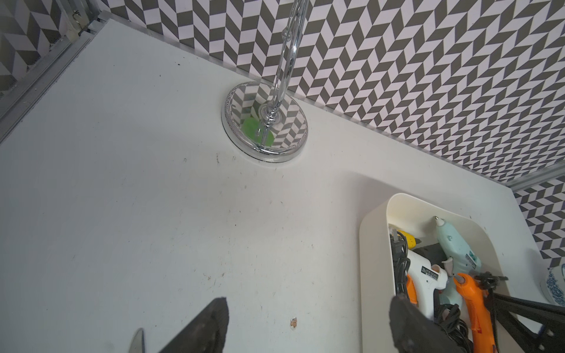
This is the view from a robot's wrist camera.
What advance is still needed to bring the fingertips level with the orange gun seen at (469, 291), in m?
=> 0.131 m
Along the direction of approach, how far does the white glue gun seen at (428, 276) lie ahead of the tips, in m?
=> 0.142 m
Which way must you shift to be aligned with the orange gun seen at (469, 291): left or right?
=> right
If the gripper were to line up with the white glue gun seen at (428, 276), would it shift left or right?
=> right
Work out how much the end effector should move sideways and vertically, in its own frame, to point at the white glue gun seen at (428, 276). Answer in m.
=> right 0.202 m / down 0.160 m
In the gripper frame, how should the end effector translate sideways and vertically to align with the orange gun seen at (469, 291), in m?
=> right 0.262 m / down 0.177 m
